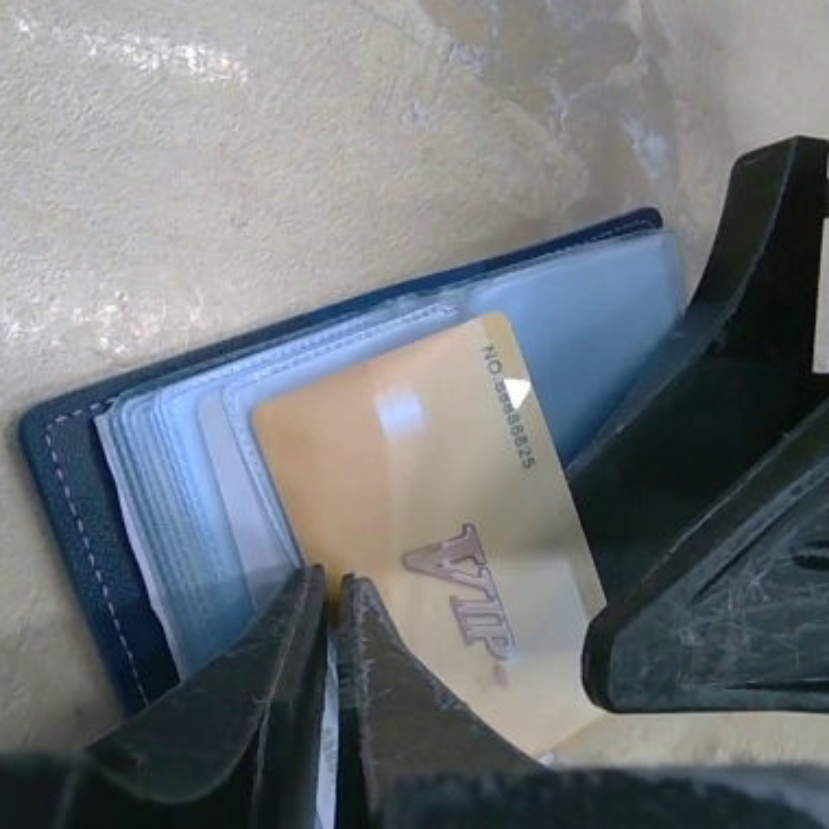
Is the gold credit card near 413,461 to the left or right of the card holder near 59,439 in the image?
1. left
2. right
2.
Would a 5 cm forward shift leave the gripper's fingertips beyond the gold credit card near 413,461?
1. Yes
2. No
1.
